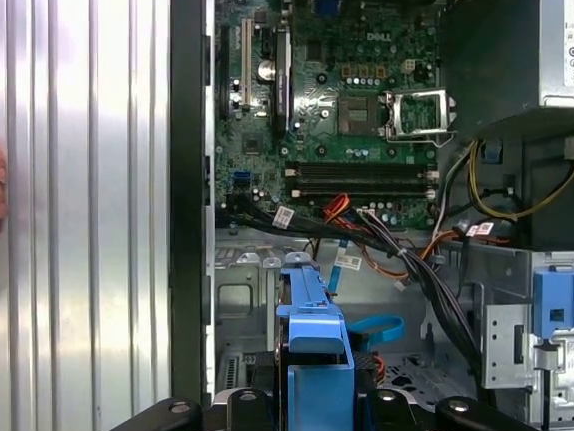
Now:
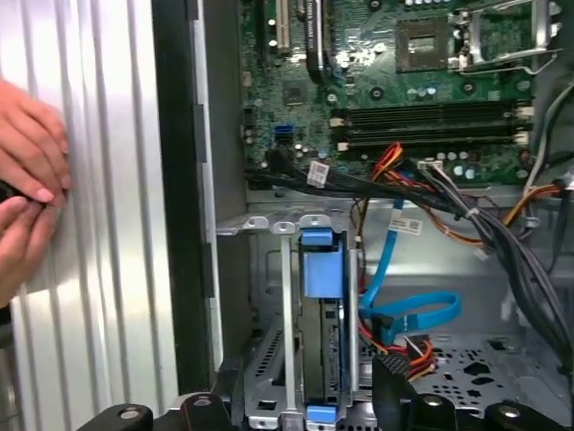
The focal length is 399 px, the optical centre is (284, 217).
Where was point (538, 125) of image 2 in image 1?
[441, 185]
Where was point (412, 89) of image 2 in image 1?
[349, 149]
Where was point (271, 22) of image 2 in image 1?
[236, 82]
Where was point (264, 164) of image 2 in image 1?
[223, 205]
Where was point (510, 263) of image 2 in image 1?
[431, 292]
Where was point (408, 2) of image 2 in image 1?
[348, 81]
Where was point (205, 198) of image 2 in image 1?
[207, 236]
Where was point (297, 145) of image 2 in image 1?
[254, 189]
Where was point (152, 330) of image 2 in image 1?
[93, 368]
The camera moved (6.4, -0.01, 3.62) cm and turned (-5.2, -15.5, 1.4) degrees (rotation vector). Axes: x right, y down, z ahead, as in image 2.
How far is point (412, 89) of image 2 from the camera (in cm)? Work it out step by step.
Match in image 1: (349, 149)
Lens distortion: small
Corrected for the turn = (349, 149) rotated by (5.2, 15.5, -1.4) degrees = (468, 100)
Disparity in x = 468 − 412 = 56 px
Pixels from centre = 468 − 284 = 184 px
Depth = (focal length × move right − pixels from centre × move ahead) / disparity = (399 × 6.4 − 184 × 3.62) / 56 = (2553.6 − 666.08) / 56 = 1887.52 / 56 = 33.7 cm
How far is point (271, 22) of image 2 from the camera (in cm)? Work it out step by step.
Match in image 1: (236, 82)
Lens distortion: small
Corrected for the turn = (236, 82) rotated by (5.2, 15.5, -1.4) degrees = (341, 40)
Disparity in x = 341 − 271 = 70 px
Pixels from centre = 341 − 284 = 57 px
Depth = (focal length × move right − pixels from centre × move ahead) / disparity = (399 × 6.4 − 57 × 3.62) / 70 = (2553.6 − 206.34) / 70 = 2347.26 / 70 = 33.5 cm
